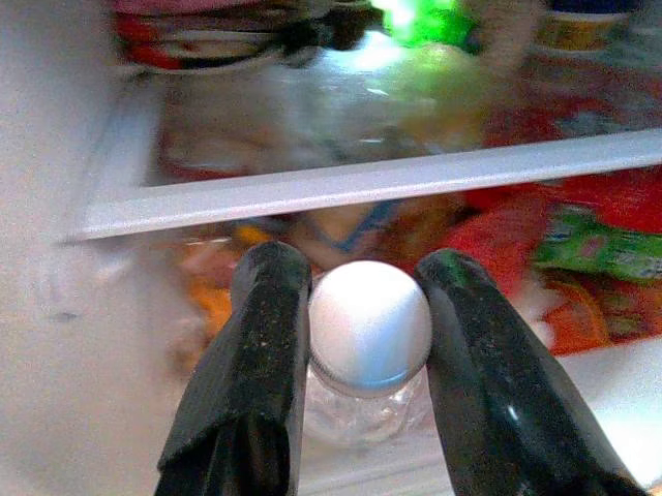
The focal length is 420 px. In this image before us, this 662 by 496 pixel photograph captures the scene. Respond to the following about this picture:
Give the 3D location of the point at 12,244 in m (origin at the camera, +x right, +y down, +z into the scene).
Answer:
(-0.130, 0.000, 0.169)

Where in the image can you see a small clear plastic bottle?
(367,397)

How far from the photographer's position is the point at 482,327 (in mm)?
69

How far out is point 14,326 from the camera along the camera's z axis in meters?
0.170

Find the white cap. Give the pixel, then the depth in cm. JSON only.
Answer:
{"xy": [369, 320], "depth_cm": 8.6}

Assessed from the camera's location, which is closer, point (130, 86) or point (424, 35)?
point (130, 86)

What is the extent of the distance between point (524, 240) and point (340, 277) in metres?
0.358

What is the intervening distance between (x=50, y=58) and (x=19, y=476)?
19.5 cm

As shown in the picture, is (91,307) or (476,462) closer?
(476,462)

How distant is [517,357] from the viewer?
0.063 metres

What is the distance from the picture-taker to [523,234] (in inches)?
15.80

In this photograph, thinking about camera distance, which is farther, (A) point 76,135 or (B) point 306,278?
(A) point 76,135

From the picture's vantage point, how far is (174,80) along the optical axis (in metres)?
0.407

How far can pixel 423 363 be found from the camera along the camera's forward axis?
0.277 feet

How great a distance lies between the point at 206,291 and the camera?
0.361 meters

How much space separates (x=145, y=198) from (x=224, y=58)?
222 millimetres

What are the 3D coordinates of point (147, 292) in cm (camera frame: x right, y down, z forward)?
(-13.9, 3.5, 31.1)

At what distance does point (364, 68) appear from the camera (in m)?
0.461

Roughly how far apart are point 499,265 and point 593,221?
0.105m
